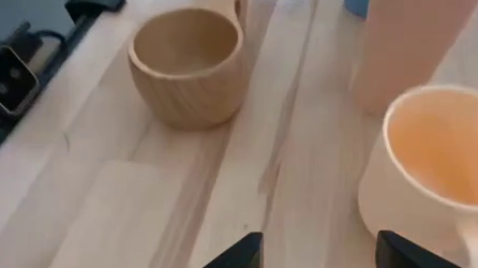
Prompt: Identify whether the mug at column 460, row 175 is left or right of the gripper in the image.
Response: right

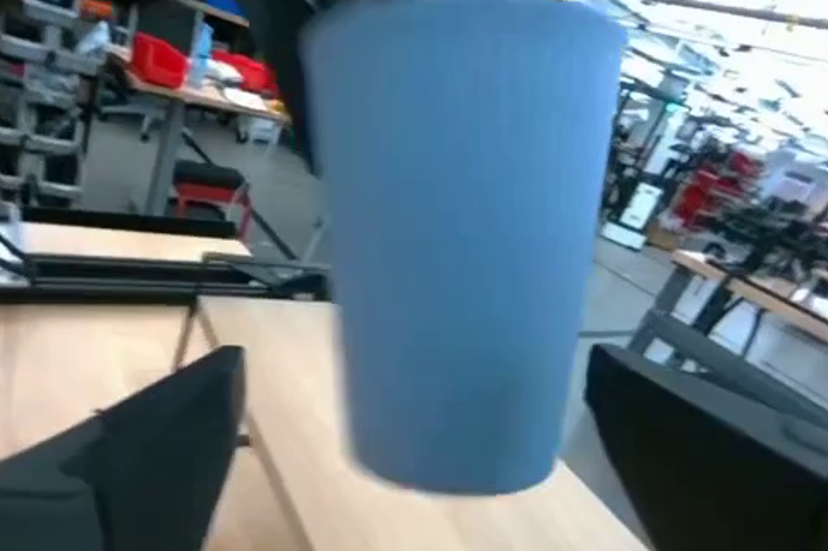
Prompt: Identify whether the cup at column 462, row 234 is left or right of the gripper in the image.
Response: right

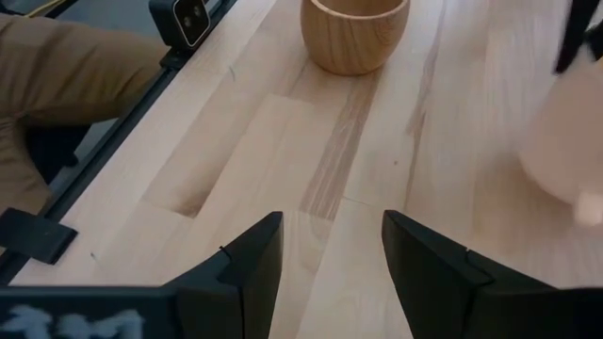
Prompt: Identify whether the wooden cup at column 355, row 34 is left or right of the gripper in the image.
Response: right

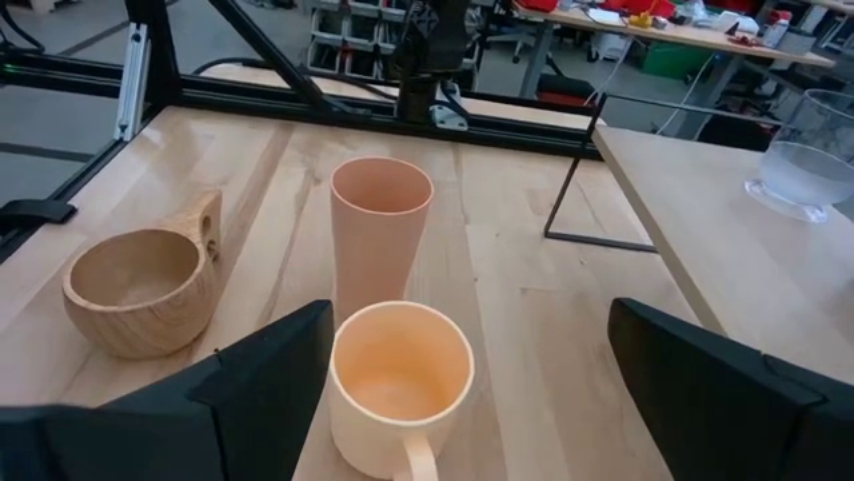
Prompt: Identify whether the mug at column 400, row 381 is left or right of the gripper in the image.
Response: left

